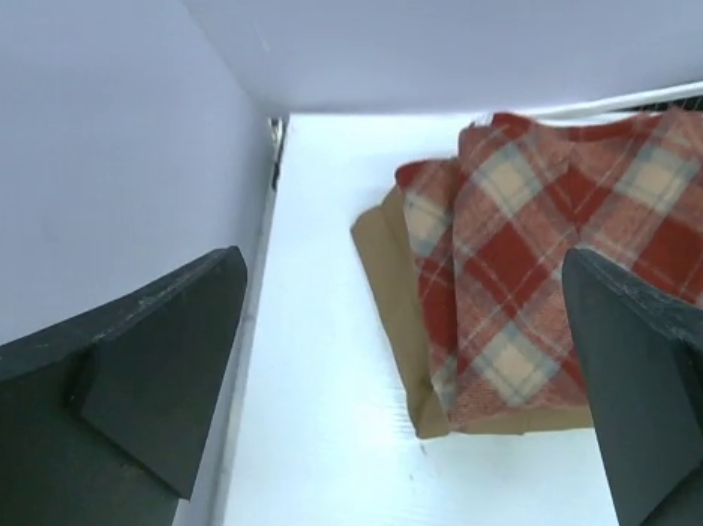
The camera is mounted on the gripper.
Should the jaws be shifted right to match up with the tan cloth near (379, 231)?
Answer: No.
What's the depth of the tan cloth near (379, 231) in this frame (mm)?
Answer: It's about 496 millimeters away.
